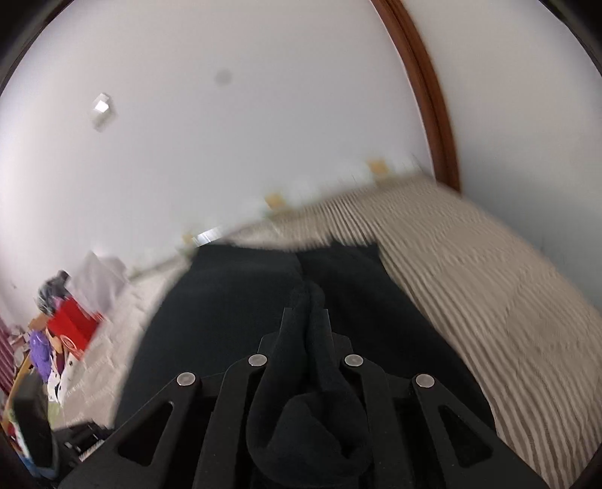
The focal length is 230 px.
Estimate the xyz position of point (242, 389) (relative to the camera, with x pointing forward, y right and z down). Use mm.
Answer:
(63, -19, 44)

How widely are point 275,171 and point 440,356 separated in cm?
50.6

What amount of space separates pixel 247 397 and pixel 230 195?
549mm

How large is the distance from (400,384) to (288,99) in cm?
55.8

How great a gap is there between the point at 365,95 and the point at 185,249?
0.593m

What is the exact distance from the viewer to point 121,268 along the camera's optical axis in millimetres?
627

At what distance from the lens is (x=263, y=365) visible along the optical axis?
0.253ft

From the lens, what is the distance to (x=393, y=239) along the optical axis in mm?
311

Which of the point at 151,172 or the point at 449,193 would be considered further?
the point at 151,172

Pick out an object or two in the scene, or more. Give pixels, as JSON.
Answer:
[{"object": "soft dark knit garment", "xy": [245, 301]}]

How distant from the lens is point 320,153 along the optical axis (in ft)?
1.680

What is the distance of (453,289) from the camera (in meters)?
0.201

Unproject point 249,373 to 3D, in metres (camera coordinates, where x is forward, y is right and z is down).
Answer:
(0.072, -0.019, 0.042)

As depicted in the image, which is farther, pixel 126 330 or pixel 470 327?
pixel 126 330

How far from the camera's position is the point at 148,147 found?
0.453 m

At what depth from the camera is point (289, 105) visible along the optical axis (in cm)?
45.5

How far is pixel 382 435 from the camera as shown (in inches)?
1.71

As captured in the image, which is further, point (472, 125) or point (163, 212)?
point (163, 212)
